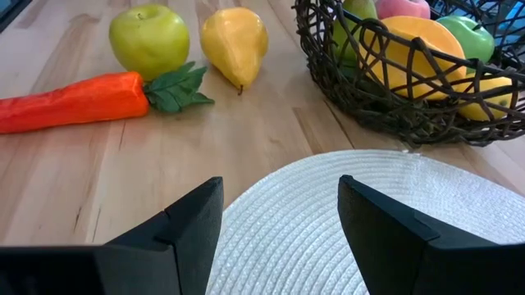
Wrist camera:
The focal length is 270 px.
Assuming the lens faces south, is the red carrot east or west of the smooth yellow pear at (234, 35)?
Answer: east
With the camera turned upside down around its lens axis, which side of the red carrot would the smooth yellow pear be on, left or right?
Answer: left
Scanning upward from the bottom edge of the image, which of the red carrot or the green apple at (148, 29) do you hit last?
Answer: the green apple
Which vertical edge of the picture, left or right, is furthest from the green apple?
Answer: right
